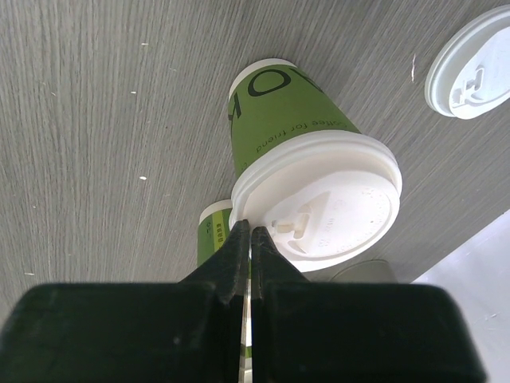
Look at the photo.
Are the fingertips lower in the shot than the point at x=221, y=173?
yes
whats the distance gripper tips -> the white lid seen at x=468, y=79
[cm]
~22.1 centimetres
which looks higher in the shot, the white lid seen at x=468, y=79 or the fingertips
the white lid seen at x=468, y=79
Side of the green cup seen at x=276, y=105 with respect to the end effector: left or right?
right
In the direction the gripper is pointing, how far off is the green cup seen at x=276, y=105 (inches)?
~2.2 inches
